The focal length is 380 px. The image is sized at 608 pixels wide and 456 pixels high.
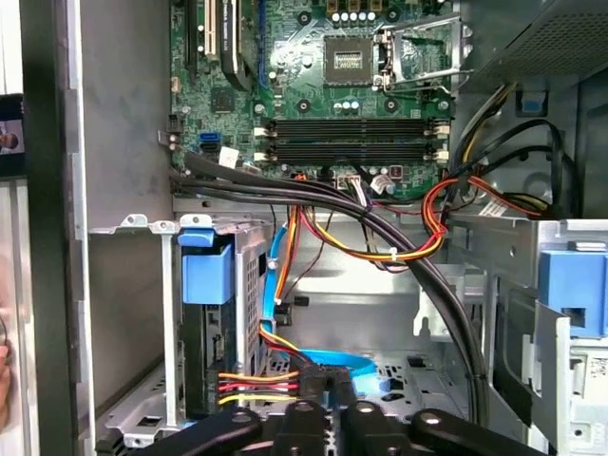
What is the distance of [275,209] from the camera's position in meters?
0.332

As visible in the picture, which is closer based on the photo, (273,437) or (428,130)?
(273,437)

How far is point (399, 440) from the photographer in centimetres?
9.1

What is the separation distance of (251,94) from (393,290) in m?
0.220

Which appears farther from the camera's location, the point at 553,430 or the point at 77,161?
the point at 77,161

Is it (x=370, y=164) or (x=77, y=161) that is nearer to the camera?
(x=77, y=161)

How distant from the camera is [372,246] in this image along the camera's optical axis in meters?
0.282

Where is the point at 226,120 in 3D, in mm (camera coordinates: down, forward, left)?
(-100, 335, 69)

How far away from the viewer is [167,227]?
0.650 ft

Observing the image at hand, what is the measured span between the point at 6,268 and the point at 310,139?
34.0 centimetres

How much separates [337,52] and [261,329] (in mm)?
237

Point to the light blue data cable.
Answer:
(328,359)

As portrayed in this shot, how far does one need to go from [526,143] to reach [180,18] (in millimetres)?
326

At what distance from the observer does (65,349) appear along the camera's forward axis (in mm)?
191

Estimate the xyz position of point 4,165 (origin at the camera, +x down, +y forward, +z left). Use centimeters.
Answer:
(-6.5, 36.2, 29.2)

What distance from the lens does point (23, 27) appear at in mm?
182

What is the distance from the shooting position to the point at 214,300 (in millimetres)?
200

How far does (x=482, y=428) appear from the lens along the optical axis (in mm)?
101
